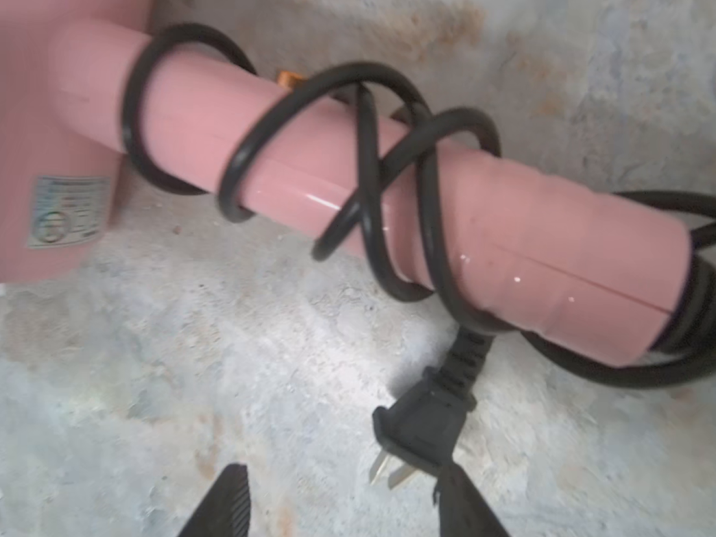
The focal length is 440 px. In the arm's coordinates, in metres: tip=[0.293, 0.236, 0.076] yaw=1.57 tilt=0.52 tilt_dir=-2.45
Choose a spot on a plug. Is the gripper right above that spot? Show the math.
Plug: at (417, 429)
Spot straight below the gripper: (390, 400)
Gap right in the picture ≈ 0.009 m
Gap up in the picture ≈ -0.005 m
Picture right, in the arm's axes = (cos(yaw), sin(yaw)) = (cos(1.57), sin(1.57)) = (0.001, 1.000)
Picture up, in the arm's axes = (-sin(yaw), cos(yaw)) = (-1.000, 0.001)
Move = gap right × picture right + gap up × picture up = 0.009 × (0.001, 1.000) + (-0.005) × (-1.000, 0.001) = (0.005, 0.009) m
New position = tip + move = (0.293, 0.236) + (0.005, 0.009) = (0.298, 0.245) m
Distance to move = √(0.005² + 0.009²) = 0.010 m
Lined up (within 0.02 m)? 0.010 < 0.02, so yes
